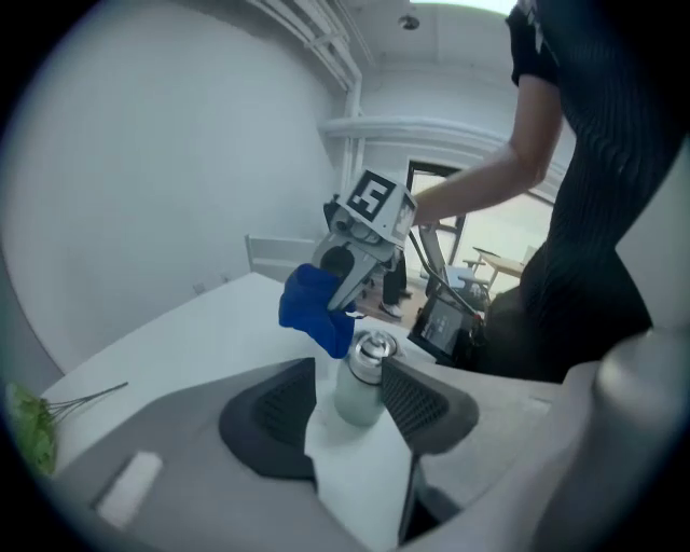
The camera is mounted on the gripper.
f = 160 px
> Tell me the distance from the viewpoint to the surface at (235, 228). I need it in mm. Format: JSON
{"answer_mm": 1219}
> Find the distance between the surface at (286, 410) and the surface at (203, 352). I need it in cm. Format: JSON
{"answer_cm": 29.9}
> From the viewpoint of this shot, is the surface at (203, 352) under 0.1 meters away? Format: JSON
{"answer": false}
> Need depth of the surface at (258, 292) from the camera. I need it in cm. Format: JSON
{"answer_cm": 43.1}
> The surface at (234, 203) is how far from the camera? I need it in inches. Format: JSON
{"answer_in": 45.2}
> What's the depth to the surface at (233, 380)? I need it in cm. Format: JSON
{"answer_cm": 6.2}
